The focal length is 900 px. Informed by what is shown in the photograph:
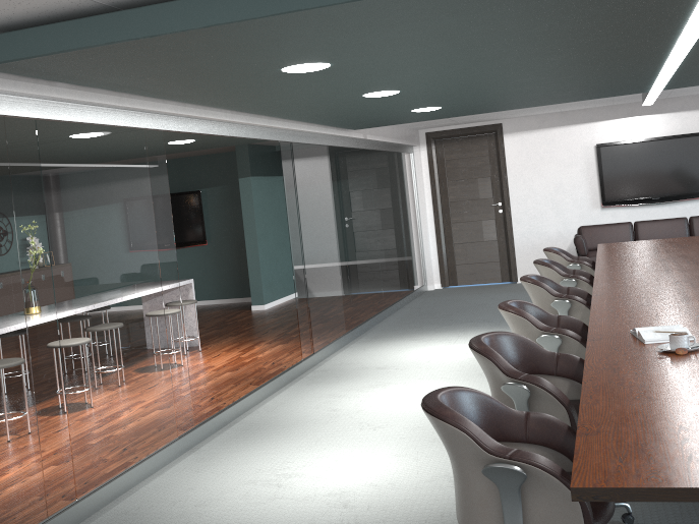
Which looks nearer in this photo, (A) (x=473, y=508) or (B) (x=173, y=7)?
(A) (x=473, y=508)

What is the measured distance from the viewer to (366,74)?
497 cm

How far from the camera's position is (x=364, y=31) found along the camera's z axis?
3638mm

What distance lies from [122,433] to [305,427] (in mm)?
1289

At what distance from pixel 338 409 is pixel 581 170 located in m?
6.98

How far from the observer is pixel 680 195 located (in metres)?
11.4

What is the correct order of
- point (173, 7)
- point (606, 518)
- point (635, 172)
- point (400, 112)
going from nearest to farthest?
point (606, 518) < point (173, 7) < point (400, 112) < point (635, 172)

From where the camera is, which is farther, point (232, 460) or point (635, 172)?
point (635, 172)

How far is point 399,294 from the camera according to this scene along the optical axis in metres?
10.8

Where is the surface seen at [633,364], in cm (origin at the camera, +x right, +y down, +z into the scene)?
(95, 34, 309)

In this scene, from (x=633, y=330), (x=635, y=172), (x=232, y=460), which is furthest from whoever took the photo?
(x=635, y=172)

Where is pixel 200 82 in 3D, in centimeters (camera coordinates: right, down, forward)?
(-77, -92, 458)

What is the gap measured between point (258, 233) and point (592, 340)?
873cm

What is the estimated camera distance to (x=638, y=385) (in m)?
2.80

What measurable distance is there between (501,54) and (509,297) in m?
6.30

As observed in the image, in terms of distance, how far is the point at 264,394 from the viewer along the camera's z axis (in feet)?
21.2

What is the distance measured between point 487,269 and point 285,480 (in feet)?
26.7

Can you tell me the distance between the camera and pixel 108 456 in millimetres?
4482

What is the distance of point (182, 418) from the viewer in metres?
5.29

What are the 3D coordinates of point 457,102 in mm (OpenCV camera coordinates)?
(859, -1274, 7177)

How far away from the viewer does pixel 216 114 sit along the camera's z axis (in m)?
5.83

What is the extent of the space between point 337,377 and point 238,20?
13.7ft

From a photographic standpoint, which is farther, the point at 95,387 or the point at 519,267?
the point at 519,267
